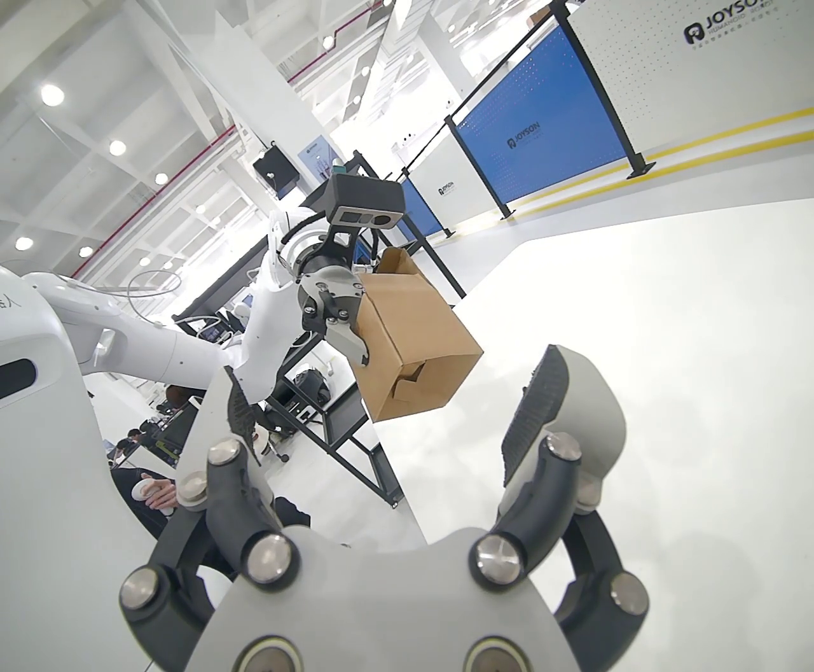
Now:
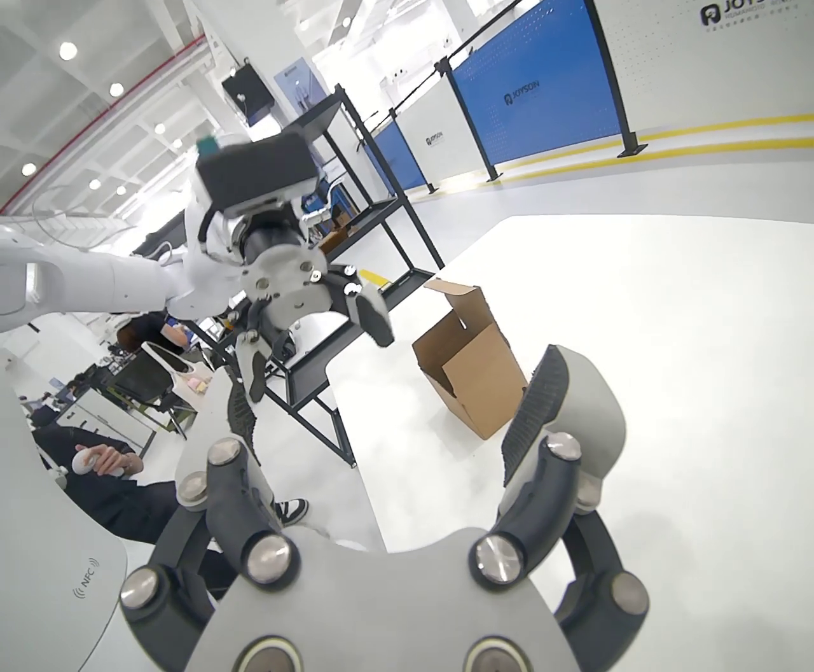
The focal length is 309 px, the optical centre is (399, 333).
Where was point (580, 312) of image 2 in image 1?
[604, 314]
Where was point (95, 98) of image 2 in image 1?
[142, 187]
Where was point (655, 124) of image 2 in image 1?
[660, 142]
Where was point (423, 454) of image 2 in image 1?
[464, 468]
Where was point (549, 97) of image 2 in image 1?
[549, 135]
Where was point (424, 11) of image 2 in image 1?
[425, 79]
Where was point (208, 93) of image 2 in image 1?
[240, 175]
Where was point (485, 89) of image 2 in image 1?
[488, 137]
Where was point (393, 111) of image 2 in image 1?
[405, 169]
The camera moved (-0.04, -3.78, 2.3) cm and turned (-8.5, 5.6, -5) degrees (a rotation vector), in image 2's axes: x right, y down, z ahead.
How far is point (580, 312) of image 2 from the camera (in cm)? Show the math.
Match in image 1: (604, 314)
Lens distortion: small
Corrected for the turn = (604, 314) rotated by (8.5, -5.6, 5) degrees = (569, 286)
Shift in y = 286 - 312 = -26 px
Pixels from centre = 286 - 333 = -47 px
Depth = (focal length * move down - pixels from centre * move ahead) / shift = (309 * (-3.78) - (-47) * 2.3) / (-26) = (-1168.02 - (-108.1)) / (-26) = -1059.92 / (-26) = 40.8 cm
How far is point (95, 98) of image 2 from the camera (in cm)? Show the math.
Match in image 1: (142, 187)
Lens distortion: too large to triangulate
Depth ≈ 312.7 cm
